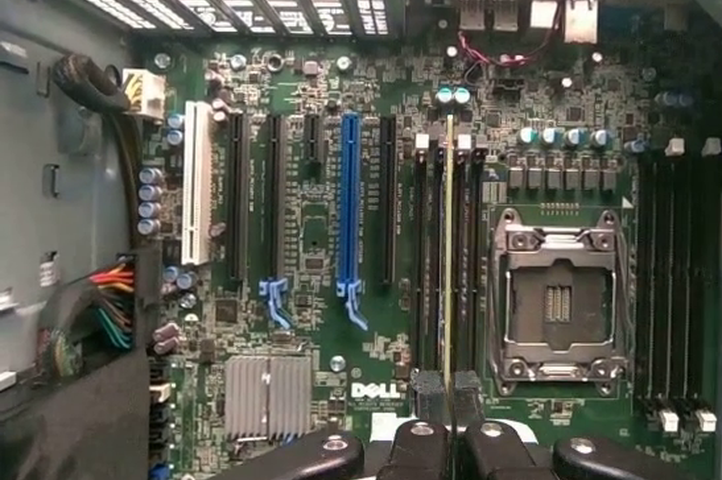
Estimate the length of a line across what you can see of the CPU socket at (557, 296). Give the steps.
Physical size ≈ 8.5 cm
Endpoints: (557, 227), (557, 381)
Size in pixels = 381 − 227 = 154 px
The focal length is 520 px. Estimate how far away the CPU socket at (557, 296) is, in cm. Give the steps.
Depth = focal length × physical size ÷ size in pixels = 520 × 8.5 ÷ 154 = 28.7 cm
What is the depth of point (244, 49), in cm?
28.8
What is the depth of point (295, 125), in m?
0.288
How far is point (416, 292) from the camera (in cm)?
28.6
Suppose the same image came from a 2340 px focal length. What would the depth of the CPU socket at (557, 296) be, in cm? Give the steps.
Depth = focal length × physical size ÷ size in pixels = 2340 × 8.5 ÷ 154 = 129.2 cm
